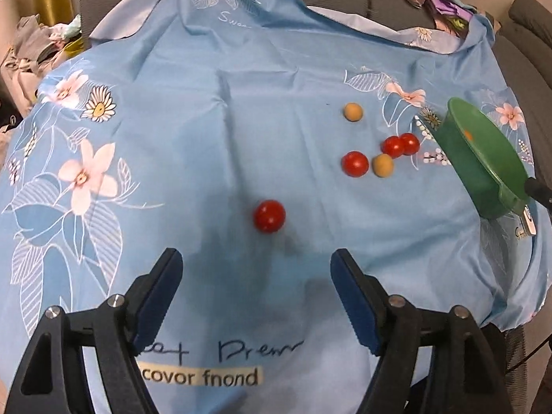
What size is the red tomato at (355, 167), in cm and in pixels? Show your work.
Physical size ≈ 2.8 cm
Endpoints: (355, 151), (355, 177)
Size in the image = 177 − 151 = 26 px
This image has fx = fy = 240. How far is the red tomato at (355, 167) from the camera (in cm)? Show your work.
Distance = focal length × physical size ÷ size in the image = 240 × 2.8 ÷ 26 = 25.8 cm
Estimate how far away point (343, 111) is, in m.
0.31
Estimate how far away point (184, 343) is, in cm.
14.3
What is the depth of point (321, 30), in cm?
50.9
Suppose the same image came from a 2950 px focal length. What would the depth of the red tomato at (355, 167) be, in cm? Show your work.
Distance = focal length × physical size ÷ size in the image = 2950 × 2.8 ÷ 26 = 317.7 cm
